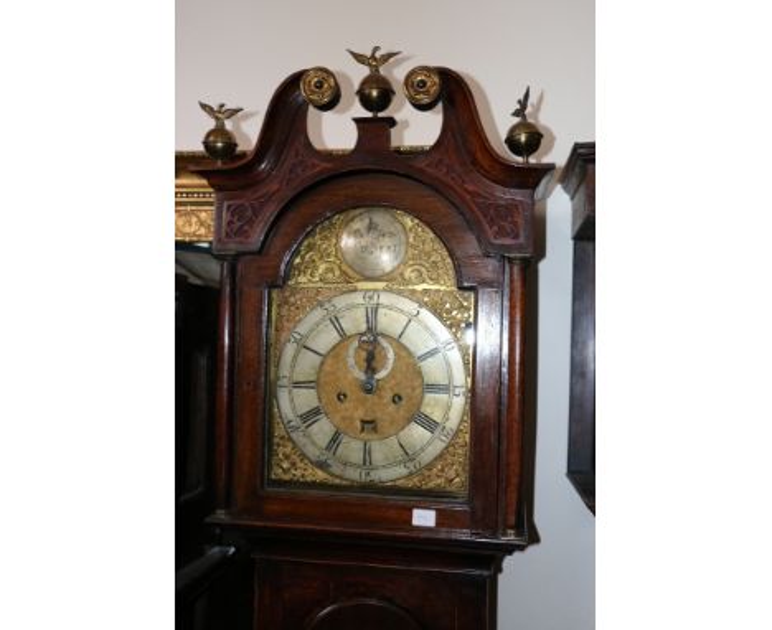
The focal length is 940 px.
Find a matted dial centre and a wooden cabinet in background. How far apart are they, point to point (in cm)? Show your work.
Matted dial centre: pixel (363, 401), depth ≈ 141.8 cm
Wooden cabinet in background: pixel (584, 320), depth ≈ 165.3 cm
Gap in the image plane ≈ 40.0 cm
Depth gap = 165.3 - 141.8 = 23.5 cm
Straight-line distance = √(gap in the image plane² + depth gap²) = √(40.0² + 23.5²) = 46.4 cm
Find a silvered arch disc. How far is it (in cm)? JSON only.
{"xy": [373, 243], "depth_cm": 143.2}
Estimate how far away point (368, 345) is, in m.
1.42
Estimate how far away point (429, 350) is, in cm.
140.4
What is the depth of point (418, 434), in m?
1.40
